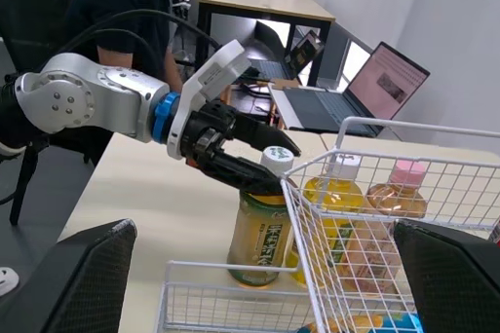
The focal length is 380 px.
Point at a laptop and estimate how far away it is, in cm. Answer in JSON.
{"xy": [384, 69], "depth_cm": 120.2}
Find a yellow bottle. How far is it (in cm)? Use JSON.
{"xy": [397, 198], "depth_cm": 33.9}
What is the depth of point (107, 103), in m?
0.34
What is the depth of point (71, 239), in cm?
7.9
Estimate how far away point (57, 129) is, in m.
0.35
